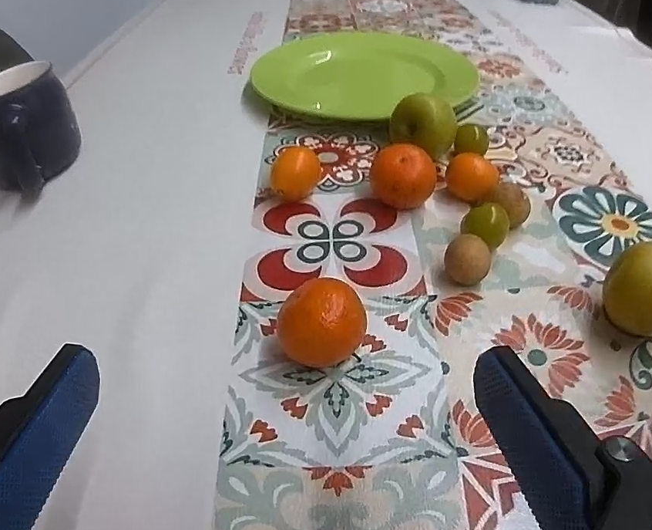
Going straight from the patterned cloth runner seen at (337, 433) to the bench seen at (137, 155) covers 281 mm.
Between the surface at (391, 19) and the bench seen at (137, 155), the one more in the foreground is the bench seen at (137, 155).
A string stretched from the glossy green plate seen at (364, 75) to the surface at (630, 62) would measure 410 mm.
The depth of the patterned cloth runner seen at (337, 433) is 194 mm.
